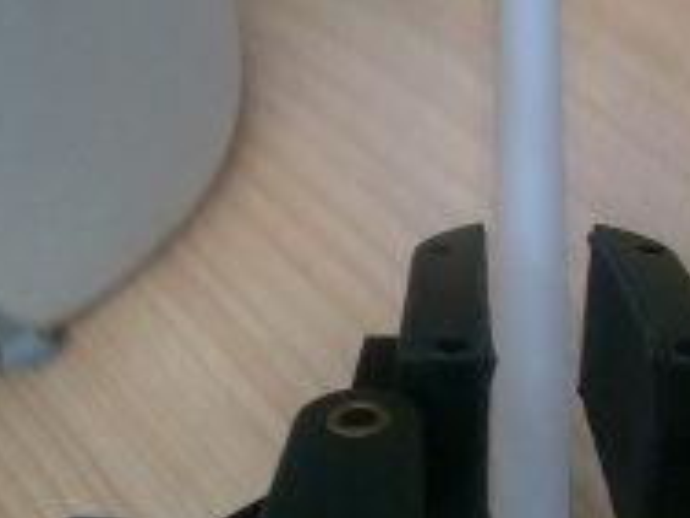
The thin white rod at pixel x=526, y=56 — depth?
Approximately 6.0 inches.
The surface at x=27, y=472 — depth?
Approximately 5.8 inches.
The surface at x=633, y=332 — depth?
Approximately 3.0 inches.
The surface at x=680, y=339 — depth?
Approximately 2.8 inches.
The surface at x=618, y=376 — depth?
Approximately 3.2 inches.
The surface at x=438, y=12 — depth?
Approximately 6.8 inches.
